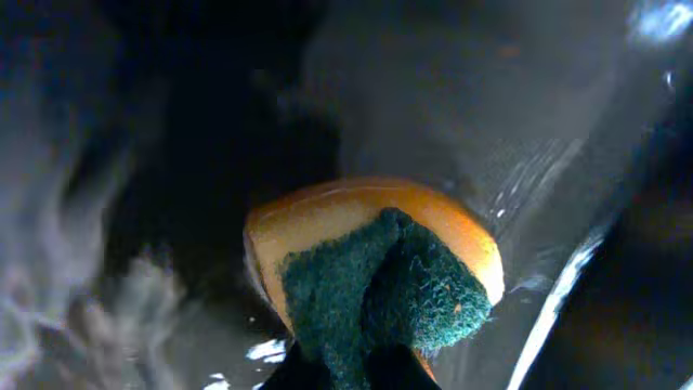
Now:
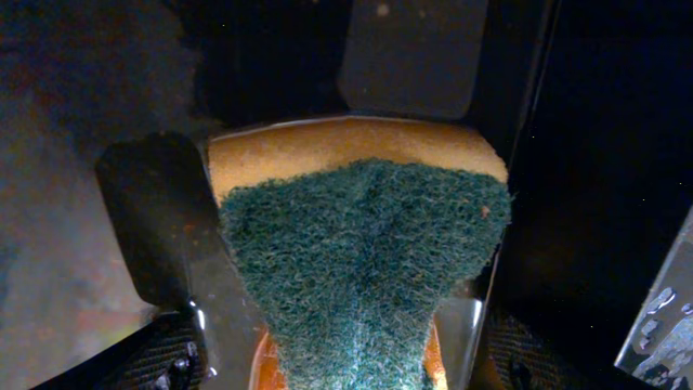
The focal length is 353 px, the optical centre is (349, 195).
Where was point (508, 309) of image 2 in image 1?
on the gripper
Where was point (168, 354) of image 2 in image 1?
on the gripper
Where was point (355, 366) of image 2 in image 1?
out of view
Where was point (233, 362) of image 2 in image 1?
out of view
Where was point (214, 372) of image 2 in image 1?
out of view
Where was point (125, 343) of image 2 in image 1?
on the gripper
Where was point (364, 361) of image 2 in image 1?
out of view
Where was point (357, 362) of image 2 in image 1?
out of view
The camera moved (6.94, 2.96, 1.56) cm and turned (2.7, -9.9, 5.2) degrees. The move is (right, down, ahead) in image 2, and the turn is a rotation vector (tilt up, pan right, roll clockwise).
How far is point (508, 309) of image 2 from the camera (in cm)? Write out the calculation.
Match in image 1: it moves with the camera, so can't triangulate
Depth by eye: about 8.7 cm
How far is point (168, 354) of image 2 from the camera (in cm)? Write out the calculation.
Match in image 1: it moves with the camera, so can't triangulate
Depth by eye: about 7.8 cm
